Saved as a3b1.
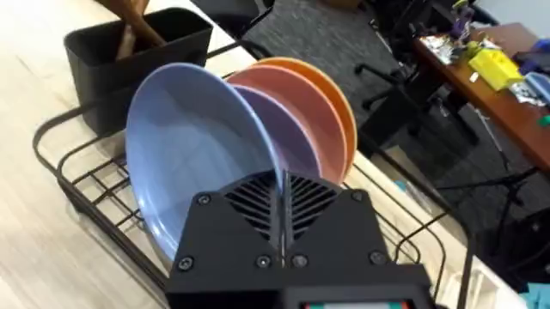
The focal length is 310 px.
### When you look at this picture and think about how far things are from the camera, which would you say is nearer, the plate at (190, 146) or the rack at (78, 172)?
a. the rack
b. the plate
b

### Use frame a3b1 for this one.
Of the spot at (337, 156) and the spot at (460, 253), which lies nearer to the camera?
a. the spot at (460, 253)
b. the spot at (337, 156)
b

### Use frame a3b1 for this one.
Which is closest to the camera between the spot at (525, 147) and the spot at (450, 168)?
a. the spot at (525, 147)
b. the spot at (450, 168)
a

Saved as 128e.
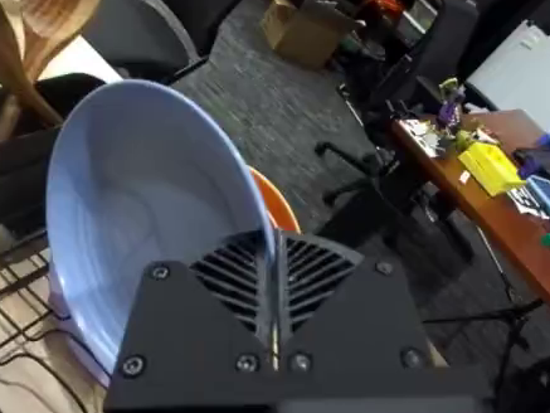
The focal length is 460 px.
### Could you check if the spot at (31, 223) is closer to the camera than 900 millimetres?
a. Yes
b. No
a

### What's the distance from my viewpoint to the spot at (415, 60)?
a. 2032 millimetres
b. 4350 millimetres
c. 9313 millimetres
a

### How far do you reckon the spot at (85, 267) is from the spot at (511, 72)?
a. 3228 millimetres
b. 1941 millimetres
a

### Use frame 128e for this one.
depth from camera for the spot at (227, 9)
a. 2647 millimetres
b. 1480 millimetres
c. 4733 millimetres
b

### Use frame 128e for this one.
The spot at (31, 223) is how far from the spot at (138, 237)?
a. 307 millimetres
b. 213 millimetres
b

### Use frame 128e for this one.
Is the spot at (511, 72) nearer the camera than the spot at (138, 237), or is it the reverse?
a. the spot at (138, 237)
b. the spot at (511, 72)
a

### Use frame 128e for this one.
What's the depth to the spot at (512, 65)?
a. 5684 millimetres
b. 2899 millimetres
b

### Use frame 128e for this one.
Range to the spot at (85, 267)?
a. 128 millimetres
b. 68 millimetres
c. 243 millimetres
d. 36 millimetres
c

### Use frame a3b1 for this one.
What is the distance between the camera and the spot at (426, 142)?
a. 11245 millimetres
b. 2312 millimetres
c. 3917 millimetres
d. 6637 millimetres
b

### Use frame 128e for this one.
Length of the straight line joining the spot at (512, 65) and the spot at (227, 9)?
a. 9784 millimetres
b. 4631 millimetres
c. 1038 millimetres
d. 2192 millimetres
d

